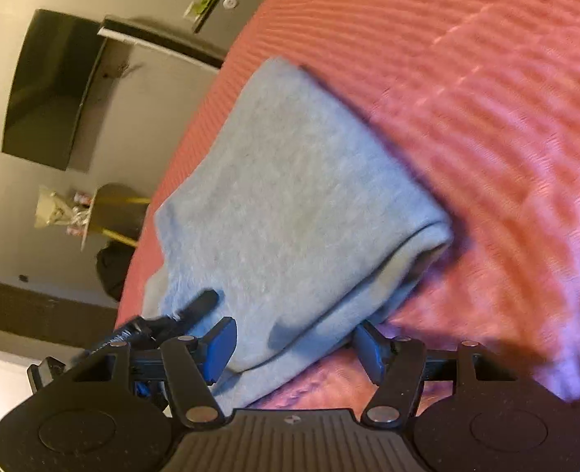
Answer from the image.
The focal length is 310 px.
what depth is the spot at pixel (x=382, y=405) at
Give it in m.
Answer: 0.059 m
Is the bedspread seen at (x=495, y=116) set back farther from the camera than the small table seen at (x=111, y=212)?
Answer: No
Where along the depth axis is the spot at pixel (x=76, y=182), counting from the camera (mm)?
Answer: 1794 mm
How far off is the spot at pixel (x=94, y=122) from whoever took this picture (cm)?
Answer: 160.0 cm
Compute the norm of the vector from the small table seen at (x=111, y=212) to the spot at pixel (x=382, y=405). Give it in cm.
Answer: 233.6 cm
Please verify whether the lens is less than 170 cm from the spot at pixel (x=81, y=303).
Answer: No
